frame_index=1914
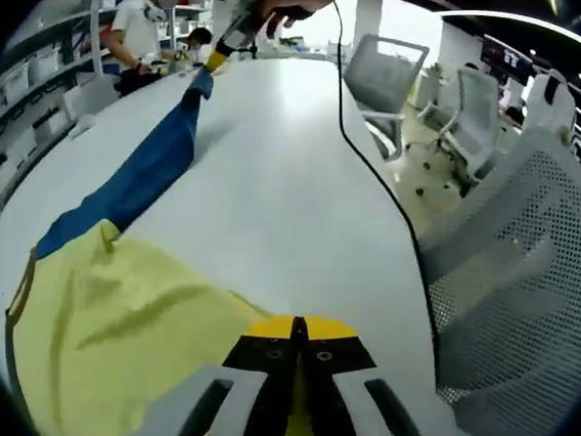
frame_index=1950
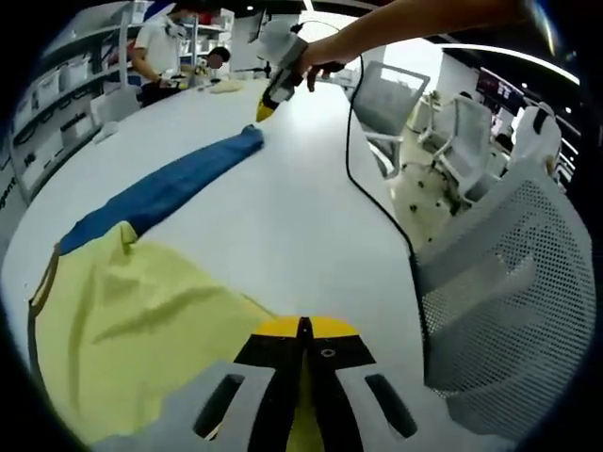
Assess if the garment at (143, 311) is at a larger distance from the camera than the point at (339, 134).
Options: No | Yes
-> No
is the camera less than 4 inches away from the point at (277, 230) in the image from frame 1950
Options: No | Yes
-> No
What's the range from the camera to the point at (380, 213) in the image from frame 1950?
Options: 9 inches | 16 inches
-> 9 inches
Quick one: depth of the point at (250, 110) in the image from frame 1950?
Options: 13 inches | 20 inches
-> 20 inches
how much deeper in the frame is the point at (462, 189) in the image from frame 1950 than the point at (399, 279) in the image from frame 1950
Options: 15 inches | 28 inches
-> 28 inches
